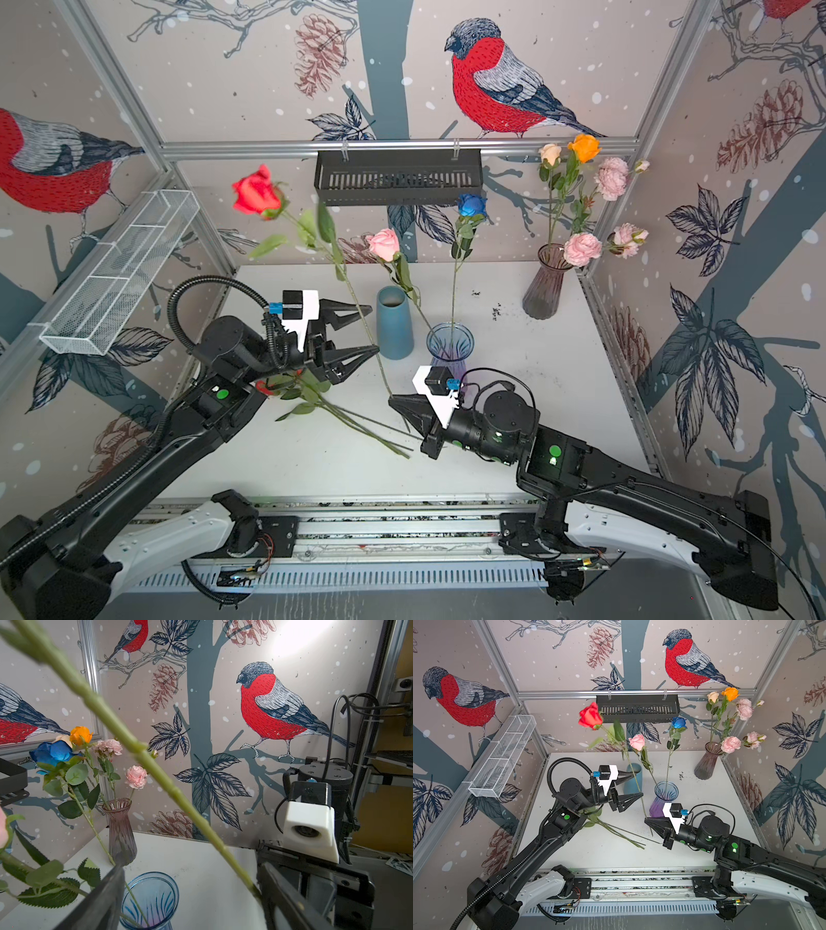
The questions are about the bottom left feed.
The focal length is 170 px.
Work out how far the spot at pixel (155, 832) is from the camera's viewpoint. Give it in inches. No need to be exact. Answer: ~34in
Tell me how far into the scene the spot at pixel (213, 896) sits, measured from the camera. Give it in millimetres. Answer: ~544mm
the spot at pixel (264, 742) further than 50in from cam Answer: no
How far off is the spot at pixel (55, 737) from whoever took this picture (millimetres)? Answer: ~565mm
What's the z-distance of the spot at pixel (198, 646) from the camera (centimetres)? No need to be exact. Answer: ~59cm
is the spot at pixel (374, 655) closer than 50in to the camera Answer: yes
